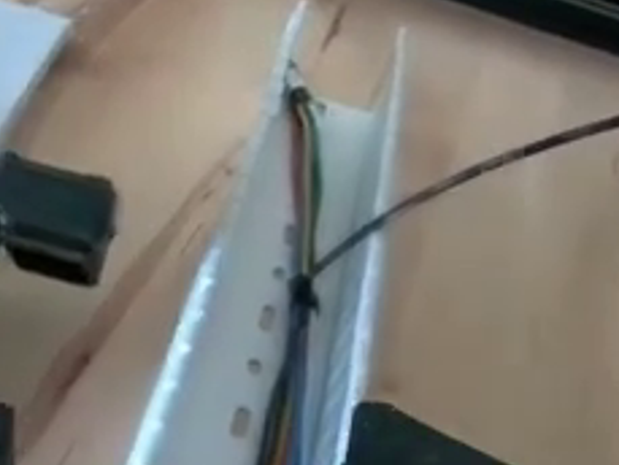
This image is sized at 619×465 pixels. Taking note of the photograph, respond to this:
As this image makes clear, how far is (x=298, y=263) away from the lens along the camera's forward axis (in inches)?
13.92

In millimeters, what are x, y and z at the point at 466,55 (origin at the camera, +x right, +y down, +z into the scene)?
(84, -100, 544)

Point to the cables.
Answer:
(290, 387)

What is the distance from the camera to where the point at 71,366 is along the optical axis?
0.278 meters

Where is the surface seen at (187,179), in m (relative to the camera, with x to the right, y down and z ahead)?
(-0.052, -0.023, 0.375)

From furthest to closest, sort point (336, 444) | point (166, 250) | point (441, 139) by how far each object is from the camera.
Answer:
point (441, 139) > point (166, 250) > point (336, 444)

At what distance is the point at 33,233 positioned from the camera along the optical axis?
8.99 inches

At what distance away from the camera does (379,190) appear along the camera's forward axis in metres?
0.378

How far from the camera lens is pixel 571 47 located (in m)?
0.590

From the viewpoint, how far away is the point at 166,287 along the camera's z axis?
32.1 cm

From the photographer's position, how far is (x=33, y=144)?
360 mm

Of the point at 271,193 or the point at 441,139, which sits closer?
the point at 271,193

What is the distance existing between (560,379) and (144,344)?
15.8 centimetres

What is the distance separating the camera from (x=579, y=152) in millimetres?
492

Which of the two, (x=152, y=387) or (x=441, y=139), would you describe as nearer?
(x=152, y=387)

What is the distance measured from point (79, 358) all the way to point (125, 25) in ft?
0.761

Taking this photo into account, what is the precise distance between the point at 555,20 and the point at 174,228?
1.119 ft

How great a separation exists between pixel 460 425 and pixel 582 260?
0.130 meters
